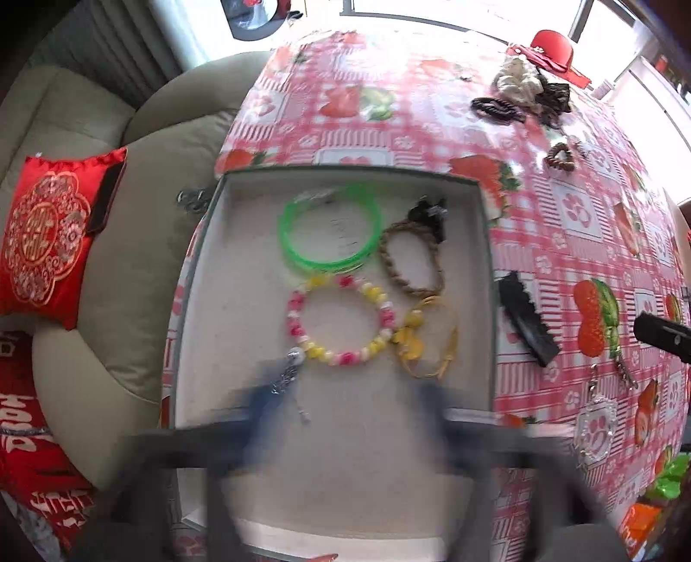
Which one's nearer, the surface at (554, 410) or the surface at (193, 162)?
Options: the surface at (193, 162) | the surface at (554, 410)
the surface at (554, 410)
What's the depth to the surface at (343, 247)?
Options: 98mm | 199mm
199mm
Can you tell how far the surface at (462, 301) is from the camera?
Options: 300mm | 491mm | 183mm
183mm
I'm wondering how far the surface at (225, 268) is from the surface at (378, 227).
Options: 126mm | 226mm | 403mm
126mm
